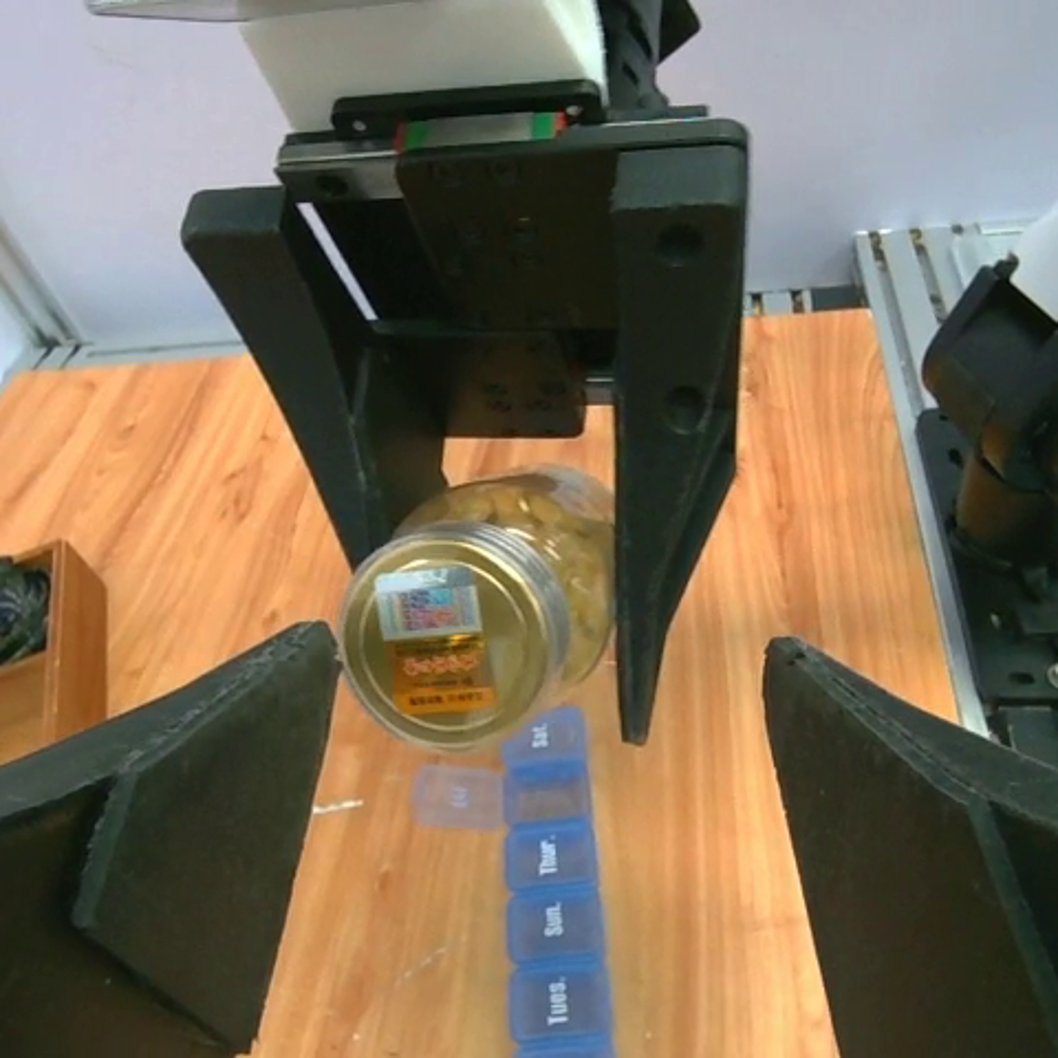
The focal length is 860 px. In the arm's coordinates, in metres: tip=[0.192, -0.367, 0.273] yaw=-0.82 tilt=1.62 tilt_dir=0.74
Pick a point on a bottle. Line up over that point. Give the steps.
Bottle: at (472, 618)
Going straight down, the gripper lands at: (534, 643)
Offset right in the picture ≈ -0.008 m
Offset up in the picture ≈ 0.000 m
Picture right, in the arm's axes = (cos(yaw), sin(yaw)) = (cos(-0.82), sin(-0.82)) = (0.682, -0.731)
Picture up, in the arm's axes = (-sin(yaw), cos(yaw)) = (0.731, 0.682)
Move = offset right * picture right + offset up * picture up = -0.008 * (0.682, -0.731) + 0.000 * (0.731, 0.682) = (-0.005, 0.006) m
Target = tip + move = (0.192, -0.367) + (-0.005, 0.006) = (0.187, -0.361) m
Distance to move = sqrt((-0.005)^2 + 0.006^2) = 0.008 m
Lined up already (within 0.02 m)? 0.008 < 0.02, so yes
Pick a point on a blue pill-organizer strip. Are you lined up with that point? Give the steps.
Blue pill-organizer strip: at (560, 992)
Going straight down, the gripper lands at: (534, 643)
Offset right in the picture ≈ -0.039 m (measured parallel to the ground, though from here the point appears right of the landing spot)
Offset up in the picture ≈ 0.008 m (measured parallel to the ground, though from here the point appears below the landing spot)
Picture right, in the arm's axes = (cos(yaw), sin(yaw)) = (cos(-0.82), sin(-0.82)) = (0.682, -0.731)
Picture up, in the arm's axes = (-sin(yaw), cos(yaw)) = (0.731, 0.682)
Move = offset right * picture right + offset up * picture up = -0.039 * (0.682, -0.731) + 0.008 * (0.731, 0.682) = (-0.021, 0.034) m
Target = tip + move = (0.192, -0.367) + (-0.021, 0.034) = (0.171, -0.333) m
Distance to move = sqrt((-0.021)^2 + 0.034^2) = 0.040 m
Lined up (within 0.02 m)? 0.040 >= 0.02, so no
